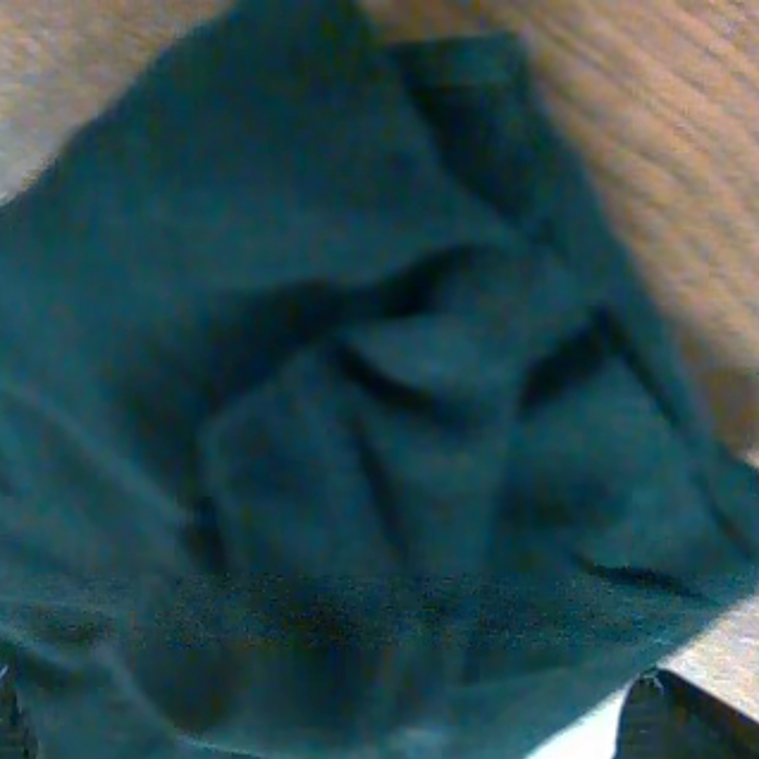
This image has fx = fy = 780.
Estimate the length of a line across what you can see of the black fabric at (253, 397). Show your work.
Real span ≈ 16.0 cm
Edge pixels: (69, 144), (516, 757)
Span in pixels = √((516 - 69)² + (757 - 144)²) = 759 px
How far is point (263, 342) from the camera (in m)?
0.141
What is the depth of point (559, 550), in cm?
15.8
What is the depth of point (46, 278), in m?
0.147
